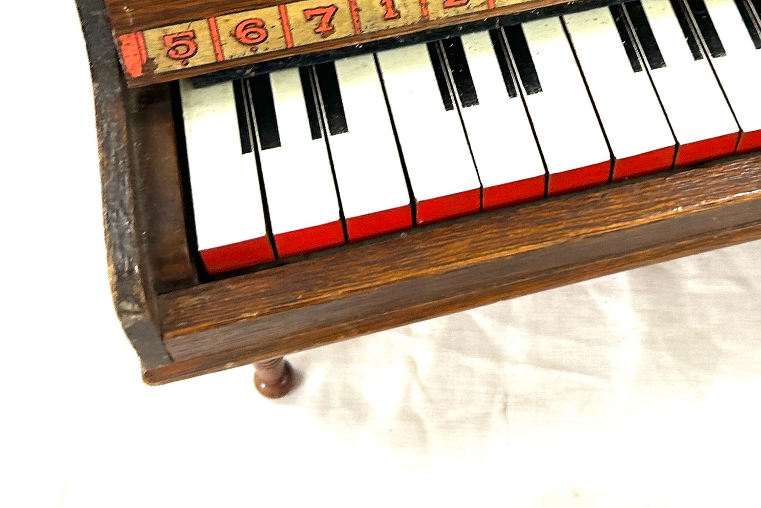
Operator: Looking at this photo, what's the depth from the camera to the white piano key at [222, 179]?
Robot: 542 mm
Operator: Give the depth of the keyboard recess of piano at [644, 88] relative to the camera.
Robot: 568 mm
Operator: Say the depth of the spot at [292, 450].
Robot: 681 mm
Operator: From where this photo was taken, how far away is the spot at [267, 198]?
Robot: 541 mm
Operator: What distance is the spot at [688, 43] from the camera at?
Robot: 579 mm
